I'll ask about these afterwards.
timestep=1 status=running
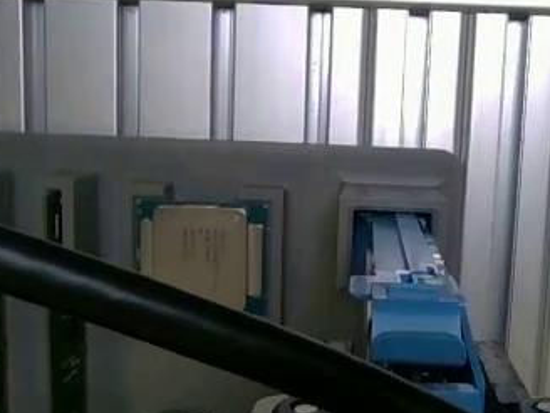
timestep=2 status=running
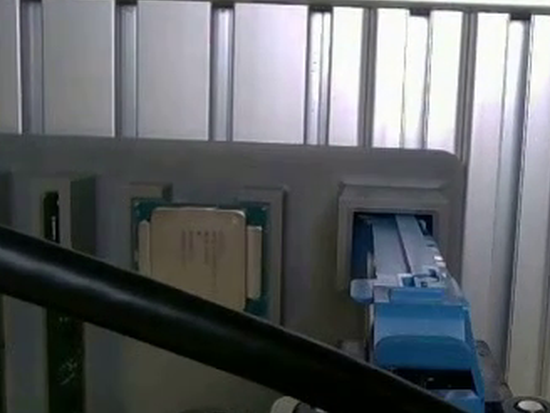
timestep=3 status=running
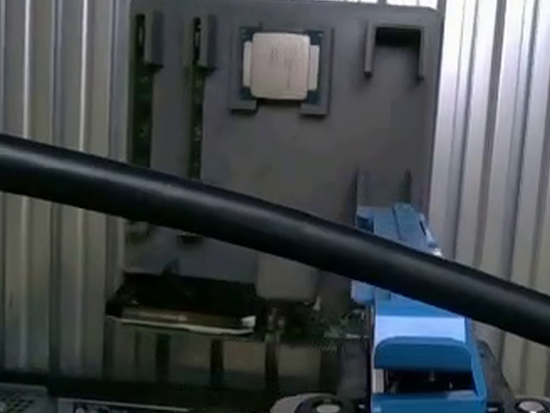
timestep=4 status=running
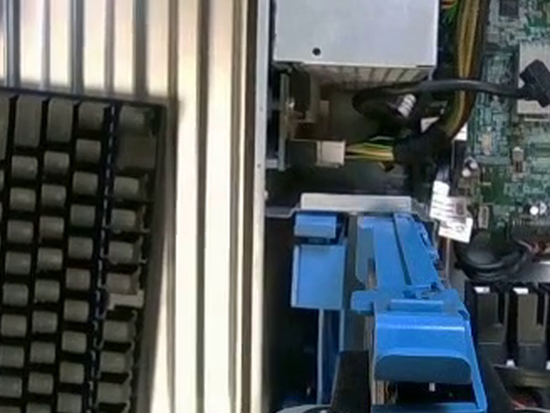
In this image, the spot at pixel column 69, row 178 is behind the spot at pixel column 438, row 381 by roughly 30.1 centimeters.
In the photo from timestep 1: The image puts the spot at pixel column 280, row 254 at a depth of 26.3 centimeters.
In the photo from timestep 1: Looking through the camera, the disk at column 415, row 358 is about 11.5 centimeters away.
